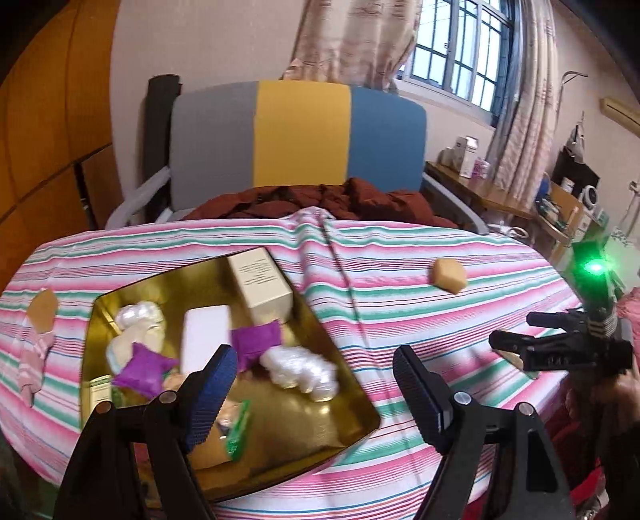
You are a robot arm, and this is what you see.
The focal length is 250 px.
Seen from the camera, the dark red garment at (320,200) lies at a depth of eighty-three centimetres.
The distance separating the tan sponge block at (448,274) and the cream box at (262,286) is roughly thirty centimetres.
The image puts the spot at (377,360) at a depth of twenty-seven centimetres.
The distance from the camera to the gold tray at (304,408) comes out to twenty-two centimetres.
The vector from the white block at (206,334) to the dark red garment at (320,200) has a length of sixty-nine centimetres.
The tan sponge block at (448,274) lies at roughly thirty-seven centimetres from the camera.
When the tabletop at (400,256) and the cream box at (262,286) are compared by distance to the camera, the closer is the cream box.
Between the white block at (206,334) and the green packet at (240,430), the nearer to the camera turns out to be the green packet.
